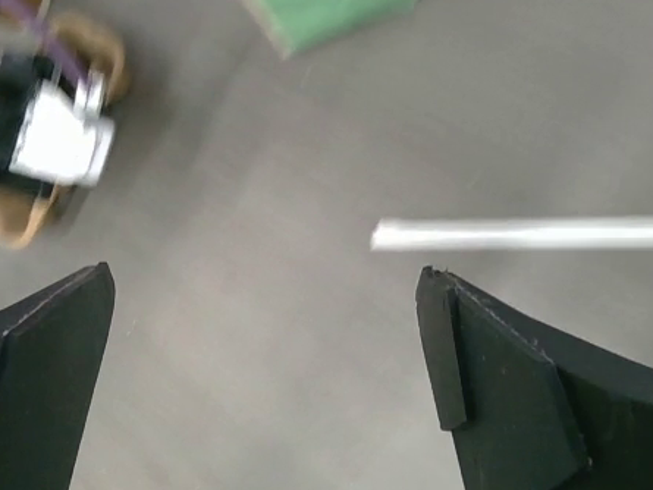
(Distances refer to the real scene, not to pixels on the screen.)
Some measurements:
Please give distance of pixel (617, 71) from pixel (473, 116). Roughly 9.5 cm
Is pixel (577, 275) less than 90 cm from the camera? Yes
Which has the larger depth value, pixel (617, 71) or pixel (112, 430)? Pixel (112, 430)
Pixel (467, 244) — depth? Roughly 41.7 cm
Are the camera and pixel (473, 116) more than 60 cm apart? No
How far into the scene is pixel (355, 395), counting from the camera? Roughly 43.7 cm
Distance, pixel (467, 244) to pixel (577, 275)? Roughly 7.3 cm
